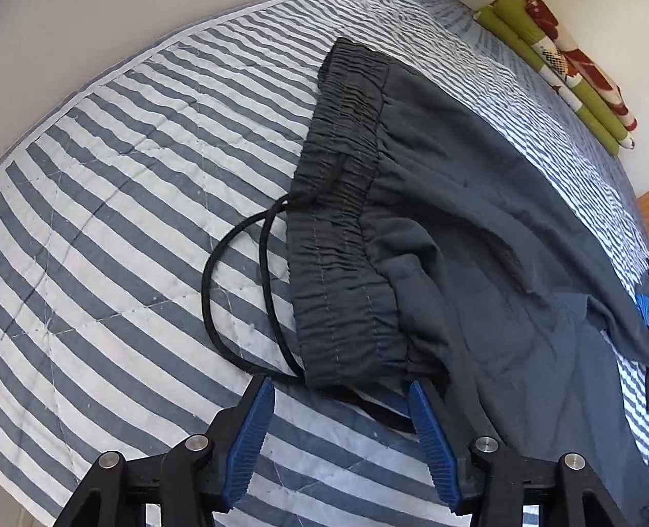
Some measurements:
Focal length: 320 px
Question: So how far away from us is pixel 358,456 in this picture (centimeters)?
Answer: About 13.2 cm.

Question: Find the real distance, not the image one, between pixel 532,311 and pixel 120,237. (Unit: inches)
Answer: About 10.7 in.

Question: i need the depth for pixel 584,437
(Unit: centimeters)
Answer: About 17.0 cm.

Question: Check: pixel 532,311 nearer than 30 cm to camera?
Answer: Yep.

